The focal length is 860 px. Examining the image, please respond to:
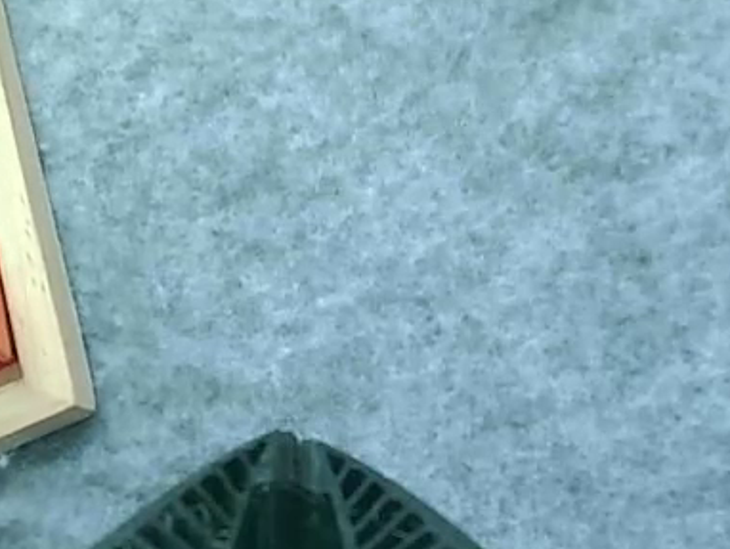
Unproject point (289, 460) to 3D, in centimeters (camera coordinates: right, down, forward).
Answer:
(-1.0, 2.6, 11.9)

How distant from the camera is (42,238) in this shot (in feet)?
0.562

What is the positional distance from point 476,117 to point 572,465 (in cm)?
6.6

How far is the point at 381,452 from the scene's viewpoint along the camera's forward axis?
150 mm

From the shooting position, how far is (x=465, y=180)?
0.161m

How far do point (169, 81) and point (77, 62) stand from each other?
0.079ft

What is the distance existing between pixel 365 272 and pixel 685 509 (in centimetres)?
6.7

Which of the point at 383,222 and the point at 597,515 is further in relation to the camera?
the point at 383,222

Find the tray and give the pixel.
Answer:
[23, 257]

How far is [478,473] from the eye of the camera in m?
0.145

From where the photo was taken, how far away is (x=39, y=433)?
161 millimetres

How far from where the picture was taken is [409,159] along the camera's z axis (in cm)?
16.5

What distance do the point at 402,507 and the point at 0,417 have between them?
0.089 m

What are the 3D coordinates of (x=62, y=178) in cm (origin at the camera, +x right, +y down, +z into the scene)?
(-6.4, -2.0, 18.3)

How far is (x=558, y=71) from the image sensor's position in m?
0.163

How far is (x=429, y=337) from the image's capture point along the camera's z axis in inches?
6.06

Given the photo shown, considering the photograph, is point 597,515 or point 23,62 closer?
point 597,515

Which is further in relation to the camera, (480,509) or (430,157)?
(430,157)
